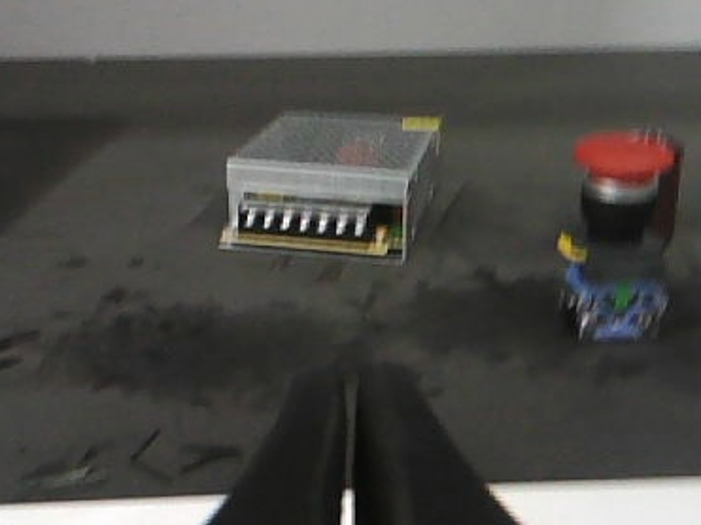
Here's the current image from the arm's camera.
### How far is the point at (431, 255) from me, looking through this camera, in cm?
Estimated at 46.8 cm.

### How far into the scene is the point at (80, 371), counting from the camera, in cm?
Looks like 36.5 cm.

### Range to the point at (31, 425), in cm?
I'd say 33.1 cm.

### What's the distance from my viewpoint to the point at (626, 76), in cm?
Estimated at 84.4 cm.

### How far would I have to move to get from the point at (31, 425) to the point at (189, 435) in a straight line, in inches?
~2.2 in

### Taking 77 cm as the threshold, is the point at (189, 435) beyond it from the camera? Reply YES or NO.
NO

